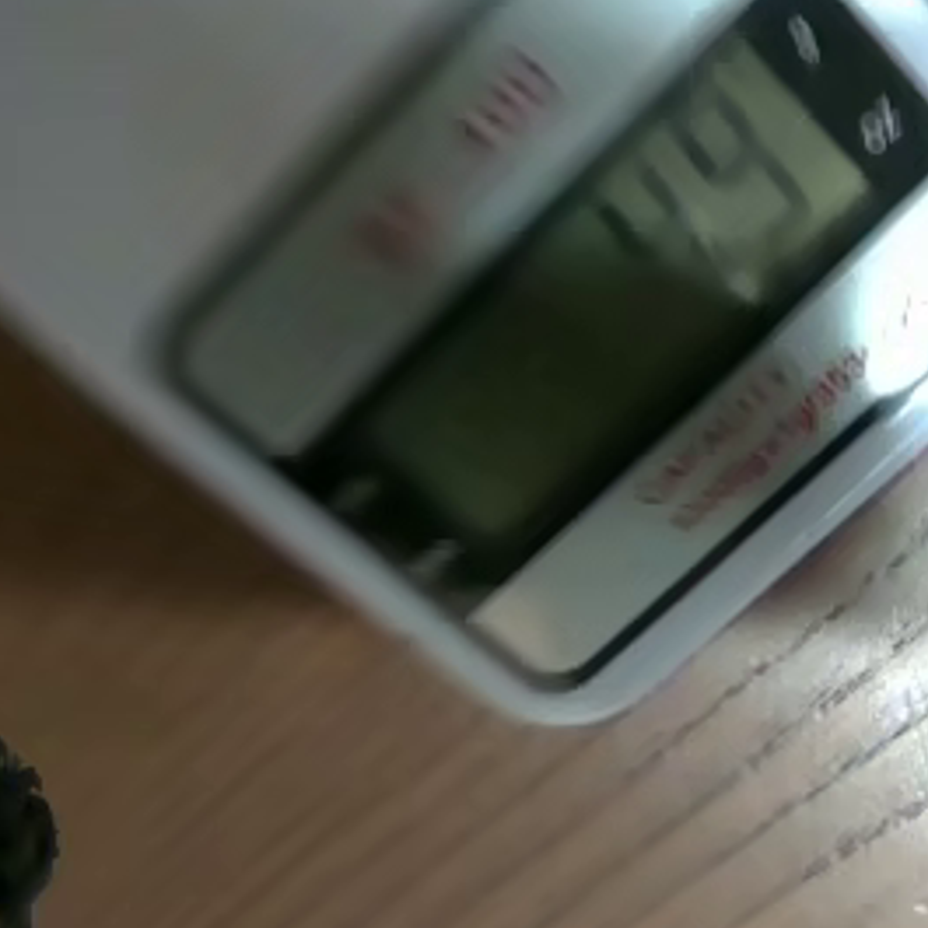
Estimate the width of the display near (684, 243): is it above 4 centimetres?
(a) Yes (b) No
b
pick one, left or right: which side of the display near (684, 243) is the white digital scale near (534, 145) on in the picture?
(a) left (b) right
a
